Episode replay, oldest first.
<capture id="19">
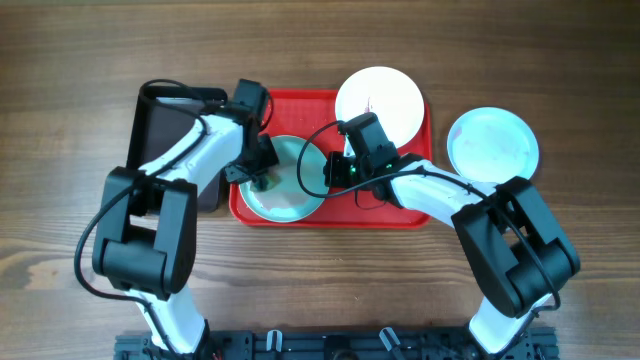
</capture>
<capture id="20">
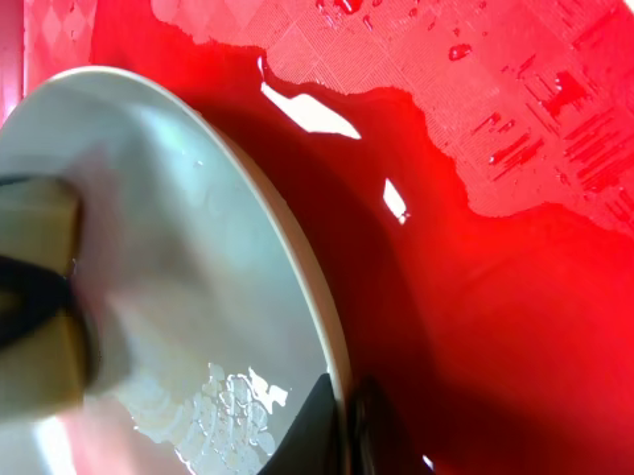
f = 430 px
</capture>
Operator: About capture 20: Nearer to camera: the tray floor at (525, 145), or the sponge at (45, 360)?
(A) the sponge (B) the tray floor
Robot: B
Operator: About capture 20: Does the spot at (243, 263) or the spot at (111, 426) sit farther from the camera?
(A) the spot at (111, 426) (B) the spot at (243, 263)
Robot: A
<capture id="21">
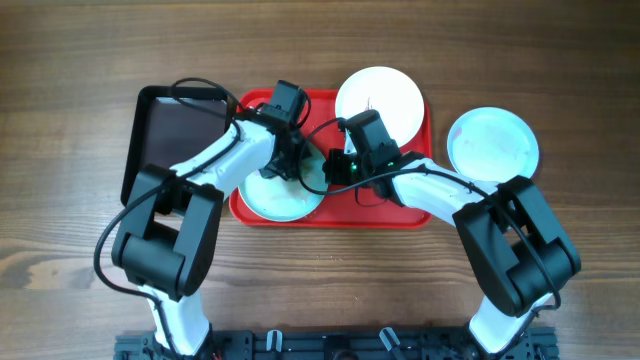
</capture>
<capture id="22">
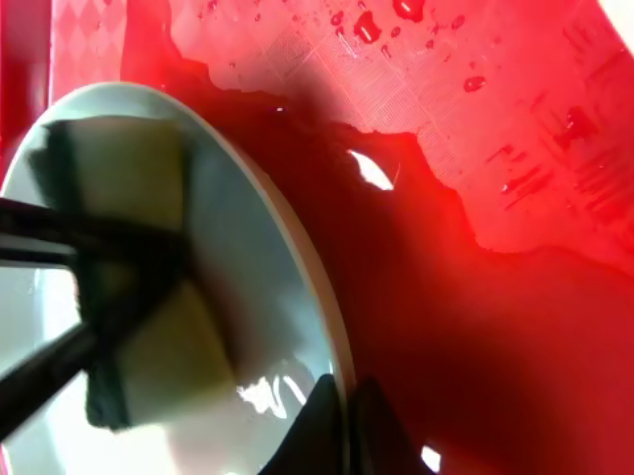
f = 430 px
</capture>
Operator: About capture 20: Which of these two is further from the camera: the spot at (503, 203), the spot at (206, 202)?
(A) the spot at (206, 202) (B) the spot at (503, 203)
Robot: A
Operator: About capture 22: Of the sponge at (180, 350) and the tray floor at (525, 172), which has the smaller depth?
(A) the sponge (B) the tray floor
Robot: B
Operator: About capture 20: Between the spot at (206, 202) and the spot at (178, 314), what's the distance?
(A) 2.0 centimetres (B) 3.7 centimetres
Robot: B
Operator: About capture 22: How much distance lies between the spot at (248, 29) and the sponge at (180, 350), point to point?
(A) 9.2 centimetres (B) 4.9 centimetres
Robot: A
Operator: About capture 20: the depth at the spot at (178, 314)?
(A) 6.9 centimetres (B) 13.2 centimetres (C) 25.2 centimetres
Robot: B
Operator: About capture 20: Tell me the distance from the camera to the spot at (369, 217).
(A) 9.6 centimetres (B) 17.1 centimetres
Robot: A
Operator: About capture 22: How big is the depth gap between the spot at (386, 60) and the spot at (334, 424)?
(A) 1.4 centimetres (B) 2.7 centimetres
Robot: B
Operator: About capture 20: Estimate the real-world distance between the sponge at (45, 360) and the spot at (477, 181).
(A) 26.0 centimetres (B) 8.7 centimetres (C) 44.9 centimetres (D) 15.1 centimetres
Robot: D
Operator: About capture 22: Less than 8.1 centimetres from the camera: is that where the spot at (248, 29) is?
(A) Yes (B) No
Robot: B
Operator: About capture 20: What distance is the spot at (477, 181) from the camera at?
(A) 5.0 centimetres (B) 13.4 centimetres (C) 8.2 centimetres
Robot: C
